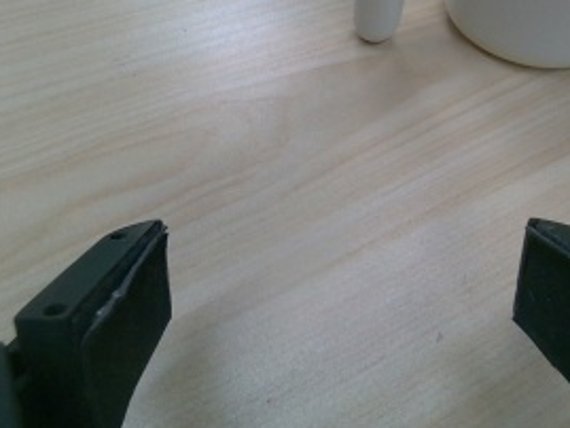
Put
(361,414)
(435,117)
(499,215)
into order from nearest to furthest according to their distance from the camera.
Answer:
(361,414), (499,215), (435,117)

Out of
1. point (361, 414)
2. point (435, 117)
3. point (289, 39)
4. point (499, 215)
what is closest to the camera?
point (361, 414)

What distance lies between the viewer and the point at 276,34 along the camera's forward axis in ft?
0.595

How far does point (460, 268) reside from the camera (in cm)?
12.9

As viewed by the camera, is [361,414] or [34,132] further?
[34,132]

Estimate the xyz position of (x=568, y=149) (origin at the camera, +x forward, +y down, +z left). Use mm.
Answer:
(150, -22, -95)

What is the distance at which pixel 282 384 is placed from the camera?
0.368 feet

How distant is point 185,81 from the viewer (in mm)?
167

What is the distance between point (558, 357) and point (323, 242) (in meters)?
0.066

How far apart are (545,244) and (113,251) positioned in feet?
0.261

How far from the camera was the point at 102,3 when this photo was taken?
7.59 inches

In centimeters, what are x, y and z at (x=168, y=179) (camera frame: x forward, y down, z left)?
(14.4, -1.1, 3.6)

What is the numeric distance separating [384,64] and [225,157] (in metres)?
0.072

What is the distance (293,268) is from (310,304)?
0.45 inches

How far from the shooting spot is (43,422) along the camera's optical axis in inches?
2.65

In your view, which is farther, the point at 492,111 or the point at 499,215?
the point at 492,111

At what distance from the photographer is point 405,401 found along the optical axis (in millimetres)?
110

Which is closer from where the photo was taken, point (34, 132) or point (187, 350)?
point (187, 350)

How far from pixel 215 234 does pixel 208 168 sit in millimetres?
24

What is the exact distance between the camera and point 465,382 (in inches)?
4.41

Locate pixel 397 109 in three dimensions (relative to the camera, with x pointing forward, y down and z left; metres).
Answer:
(0.160, -0.037, -0.039)

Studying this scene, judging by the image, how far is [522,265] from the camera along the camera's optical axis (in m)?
0.092

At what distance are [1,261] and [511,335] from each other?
0.140 metres
